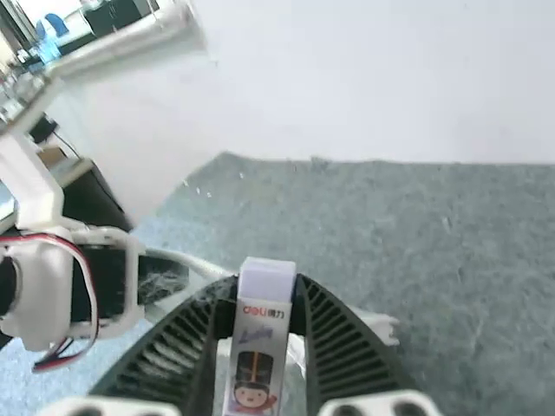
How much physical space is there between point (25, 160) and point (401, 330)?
0.323 meters

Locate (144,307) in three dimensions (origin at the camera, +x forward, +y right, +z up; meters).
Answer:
(0.208, -0.075, -0.052)

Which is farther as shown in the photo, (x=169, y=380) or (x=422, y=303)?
(x=422, y=303)

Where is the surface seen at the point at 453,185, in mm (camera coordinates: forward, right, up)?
(498, 213, 30)

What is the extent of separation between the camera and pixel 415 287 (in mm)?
397

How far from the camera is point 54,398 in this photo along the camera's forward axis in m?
0.466

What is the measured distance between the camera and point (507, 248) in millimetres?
394

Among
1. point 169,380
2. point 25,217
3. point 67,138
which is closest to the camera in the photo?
point 169,380

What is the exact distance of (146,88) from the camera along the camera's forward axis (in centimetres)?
84.0

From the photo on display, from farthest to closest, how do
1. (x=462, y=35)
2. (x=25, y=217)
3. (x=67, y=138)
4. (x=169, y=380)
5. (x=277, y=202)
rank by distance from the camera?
(x=67, y=138), (x=277, y=202), (x=462, y=35), (x=25, y=217), (x=169, y=380)

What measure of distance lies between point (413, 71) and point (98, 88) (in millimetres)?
783

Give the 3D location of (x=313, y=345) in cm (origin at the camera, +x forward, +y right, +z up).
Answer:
(9.6, 0.7, -3.4)

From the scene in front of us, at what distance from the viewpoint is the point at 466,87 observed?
0.461 meters

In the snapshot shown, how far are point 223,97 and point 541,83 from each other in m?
0.495

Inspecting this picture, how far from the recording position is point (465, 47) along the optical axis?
43.5 cm

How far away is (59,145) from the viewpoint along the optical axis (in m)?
1.338

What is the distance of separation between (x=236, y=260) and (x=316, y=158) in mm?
242

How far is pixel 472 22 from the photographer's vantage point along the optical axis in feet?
1.364

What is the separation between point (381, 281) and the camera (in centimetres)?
41.9

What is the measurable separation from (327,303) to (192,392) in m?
0.046

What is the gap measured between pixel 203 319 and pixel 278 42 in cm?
53.9

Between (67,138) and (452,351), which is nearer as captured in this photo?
(452,351)

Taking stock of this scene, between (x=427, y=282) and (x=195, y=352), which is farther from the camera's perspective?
(x=427, y=282)
